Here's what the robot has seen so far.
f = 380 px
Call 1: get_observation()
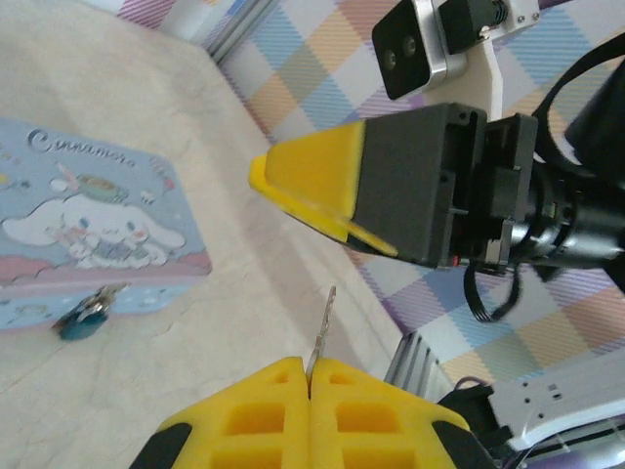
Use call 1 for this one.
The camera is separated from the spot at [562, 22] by 0.606 meters.
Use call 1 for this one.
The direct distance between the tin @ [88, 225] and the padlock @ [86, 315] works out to 0.064 meters.
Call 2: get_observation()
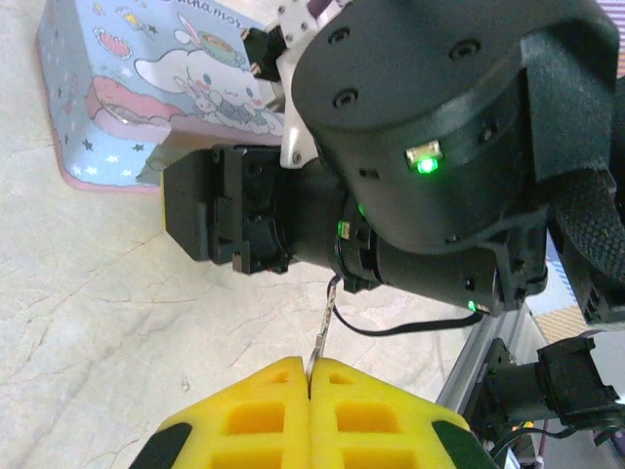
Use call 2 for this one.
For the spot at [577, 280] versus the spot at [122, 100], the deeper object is the spot at [122, 100].
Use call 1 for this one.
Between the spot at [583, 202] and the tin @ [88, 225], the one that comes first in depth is the spot at [583, 202].
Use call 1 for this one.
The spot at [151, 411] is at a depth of 0.299 meters.
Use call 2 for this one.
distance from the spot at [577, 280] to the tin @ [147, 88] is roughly 0.216 meters
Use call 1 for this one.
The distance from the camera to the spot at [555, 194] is 0.186 meters.
